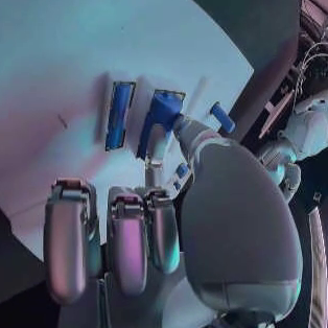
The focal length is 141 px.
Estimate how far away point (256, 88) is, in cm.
31.0
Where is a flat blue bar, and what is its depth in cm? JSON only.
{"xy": [120, 115], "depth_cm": 10.4}
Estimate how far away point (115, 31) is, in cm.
6.9
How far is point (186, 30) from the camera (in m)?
0.10
